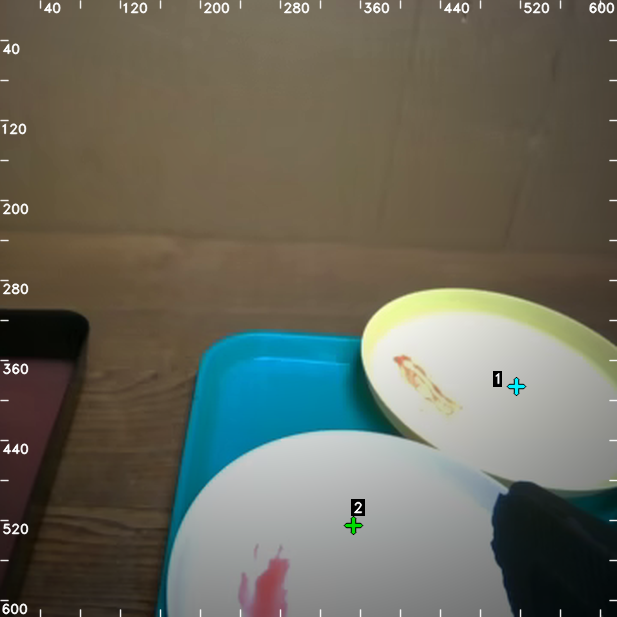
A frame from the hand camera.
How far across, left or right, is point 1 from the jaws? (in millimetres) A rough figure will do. 201 to the right
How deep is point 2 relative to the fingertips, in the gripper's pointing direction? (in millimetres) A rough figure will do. 137
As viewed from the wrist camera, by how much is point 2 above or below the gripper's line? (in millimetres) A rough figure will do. 152 down
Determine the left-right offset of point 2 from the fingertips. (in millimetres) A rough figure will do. 65 to the right
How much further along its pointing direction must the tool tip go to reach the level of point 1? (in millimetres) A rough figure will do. 253
